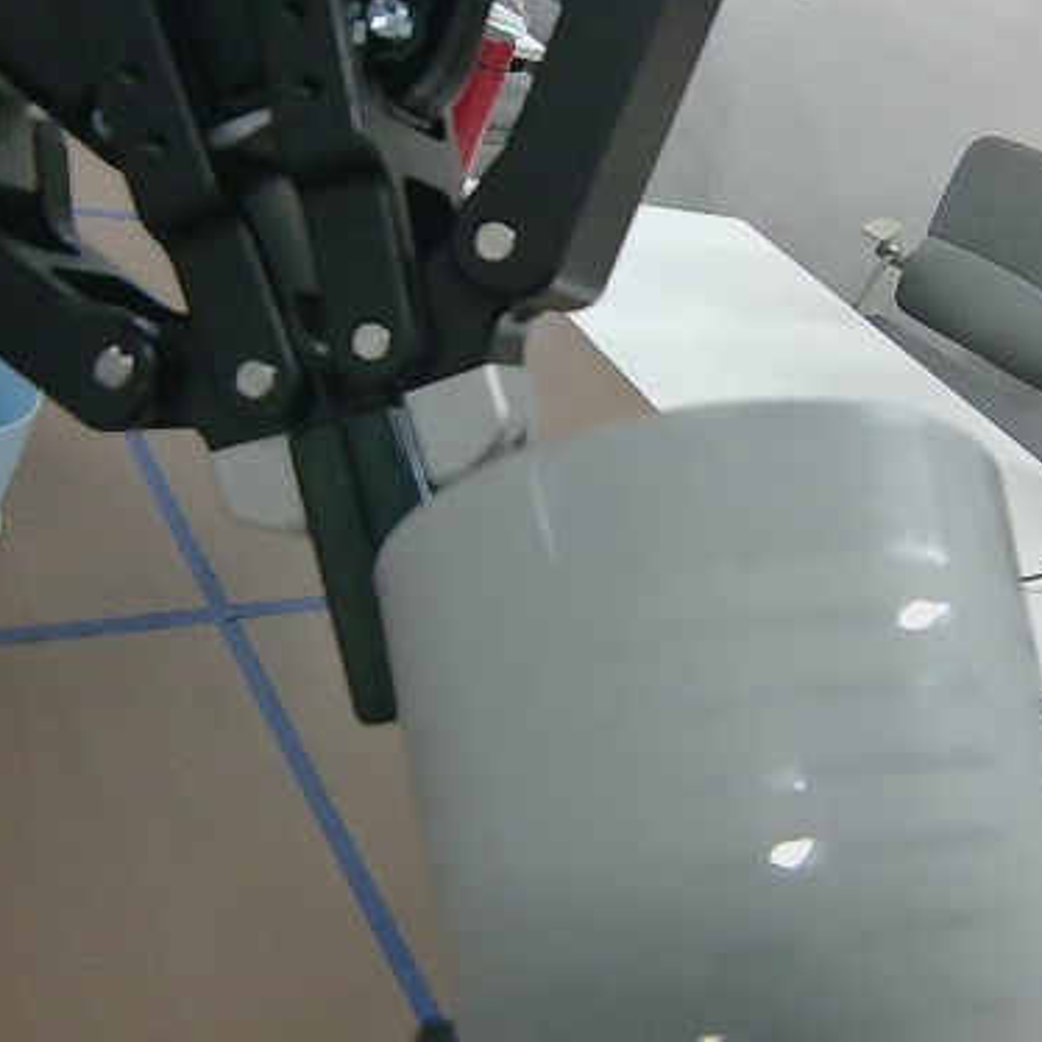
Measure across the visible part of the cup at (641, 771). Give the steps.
Real span ≈ 7.1 cm
Edge pixels: (421, 813), (1040, 696)
Span in pixels = √((1040 − 421)² + (813 − 696)²) = 630 px
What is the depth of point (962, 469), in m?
0.149
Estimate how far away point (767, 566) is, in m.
0.132
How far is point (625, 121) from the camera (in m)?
0.166
